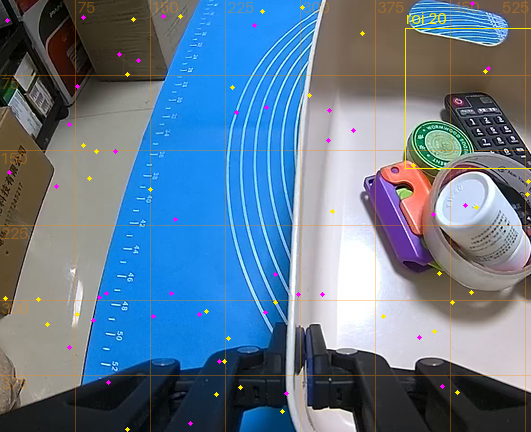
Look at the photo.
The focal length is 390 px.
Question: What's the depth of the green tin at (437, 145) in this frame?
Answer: approx. 251 millimetres

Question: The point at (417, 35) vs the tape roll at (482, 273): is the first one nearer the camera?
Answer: nope

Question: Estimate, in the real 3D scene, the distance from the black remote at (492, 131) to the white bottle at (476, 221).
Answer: approx. 128 millimetres

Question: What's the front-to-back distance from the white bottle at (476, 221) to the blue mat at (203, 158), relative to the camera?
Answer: approx. 116 millimetres

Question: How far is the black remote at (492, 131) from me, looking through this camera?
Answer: approx. 254 millimetres

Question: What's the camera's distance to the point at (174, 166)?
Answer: approx. 284 millimetres

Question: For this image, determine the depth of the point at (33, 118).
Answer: approx. 855 millimetres

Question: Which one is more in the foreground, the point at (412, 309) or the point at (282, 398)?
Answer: the point at (282, 398)

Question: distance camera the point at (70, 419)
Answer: approx. 59 millimetres

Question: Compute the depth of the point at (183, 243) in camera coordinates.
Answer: approx. 252 millimetres

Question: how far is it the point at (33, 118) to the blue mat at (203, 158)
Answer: approx. 819 millimetres

